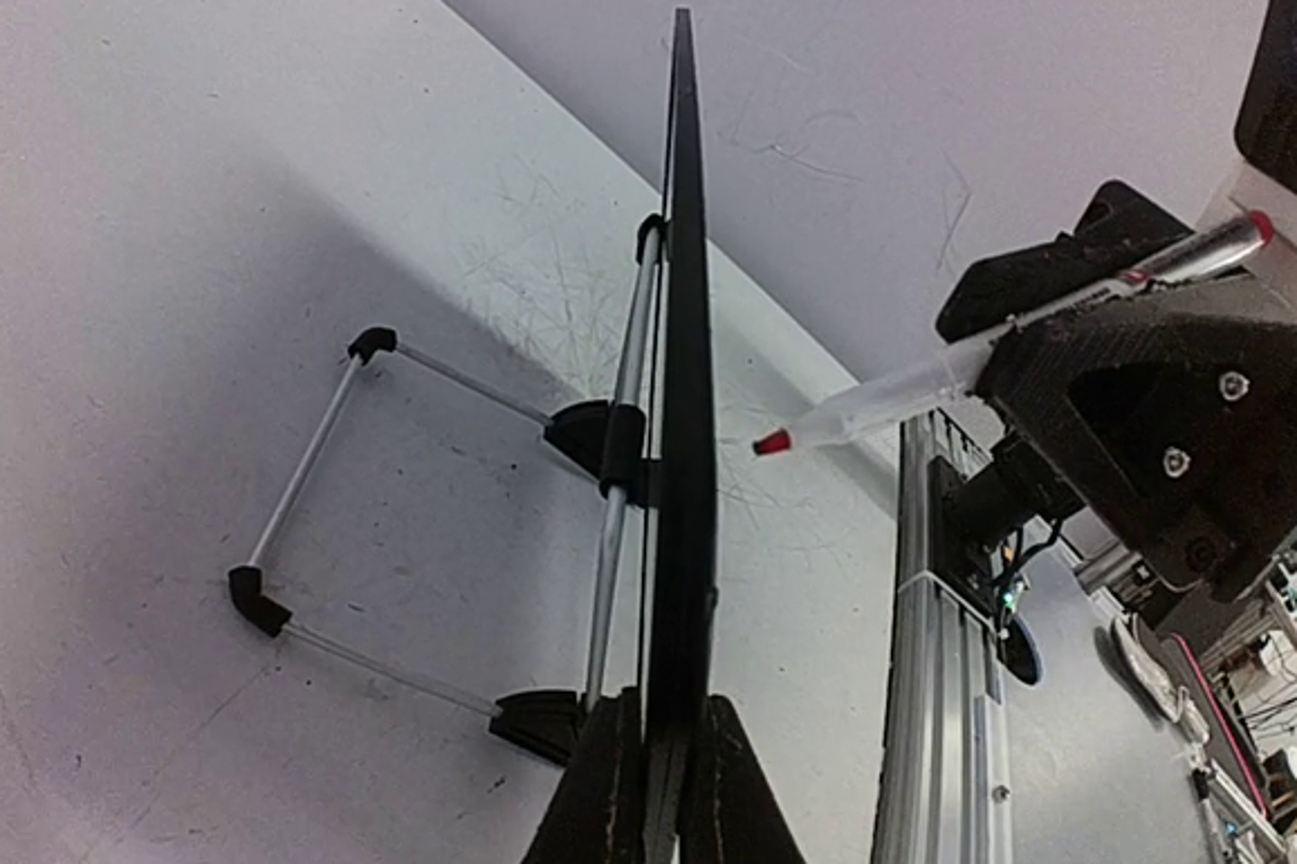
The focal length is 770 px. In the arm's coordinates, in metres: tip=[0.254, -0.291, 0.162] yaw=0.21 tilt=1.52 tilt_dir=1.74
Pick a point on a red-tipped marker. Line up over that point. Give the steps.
Red-tipped marker: pixel (959, 360)
Where the gripper would land: below the image
Error right in the image ≈ 0.021 m
Error up in the image ≈ 0.048 m
Image right, in the arm's axes = (cos(yaw), sin(yaw)) = (cos(0.21), sin(0.21)) = (0.978, 0.208)
Image up, in the arm's axes = (-sin(yaw), cos(yaw)) = (-0.208, 0.978)
Move = error right * image right + error up * image up = 0.021 * (0.978, 0.208) + 0.048 * (-0.208, 0.978) = (0.011, 0.051) m
Goal = tip + move = (0.254, -0.291) + (0.011, 0.051) = (0.265, -0.240) m
Distance to move = sqrt(0.011^2 + 0.051^2) = 0.052 m
Already lined up (within 0.02 m)? 0.052 >= 0.02, so no
